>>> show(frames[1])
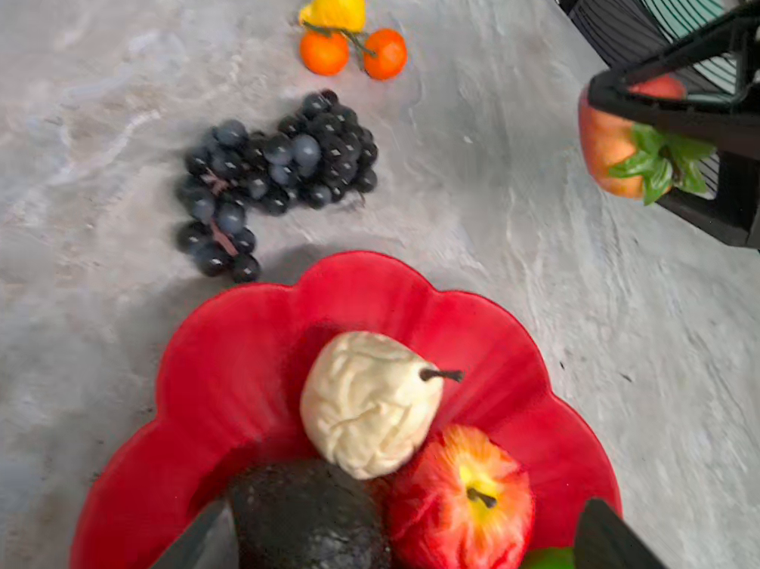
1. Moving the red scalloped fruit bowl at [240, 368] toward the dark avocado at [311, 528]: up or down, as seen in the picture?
down
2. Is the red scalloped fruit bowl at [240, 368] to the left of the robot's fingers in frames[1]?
yes
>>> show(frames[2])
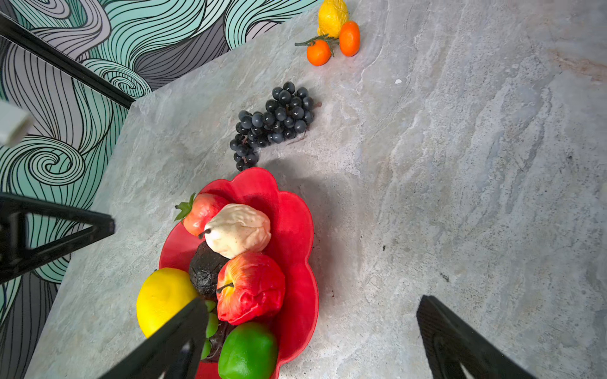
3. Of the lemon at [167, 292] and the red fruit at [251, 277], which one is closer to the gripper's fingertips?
red fruit
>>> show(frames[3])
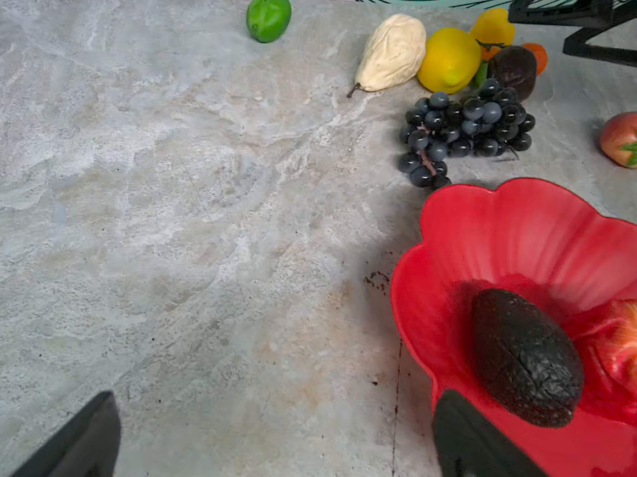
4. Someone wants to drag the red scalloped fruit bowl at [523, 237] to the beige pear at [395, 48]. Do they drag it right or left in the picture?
left
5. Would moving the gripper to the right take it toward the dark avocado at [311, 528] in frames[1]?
no
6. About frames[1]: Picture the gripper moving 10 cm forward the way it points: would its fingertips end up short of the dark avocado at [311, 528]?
no
